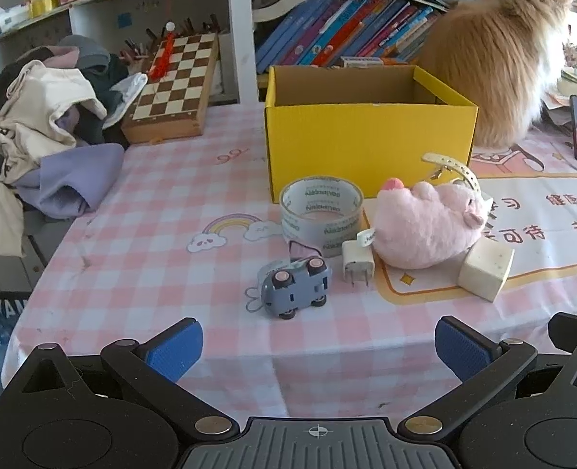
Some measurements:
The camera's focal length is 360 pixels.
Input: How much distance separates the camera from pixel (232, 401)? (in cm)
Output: 30.5 centimetres
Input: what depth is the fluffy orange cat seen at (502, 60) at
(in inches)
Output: 18.4 inches
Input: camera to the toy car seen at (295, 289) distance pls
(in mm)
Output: 279 millimetres
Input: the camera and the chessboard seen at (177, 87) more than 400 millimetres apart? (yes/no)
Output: yes
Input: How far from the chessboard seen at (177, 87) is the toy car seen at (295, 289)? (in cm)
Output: 50.4 centimetres
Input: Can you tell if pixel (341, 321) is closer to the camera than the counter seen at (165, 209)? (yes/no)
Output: yes
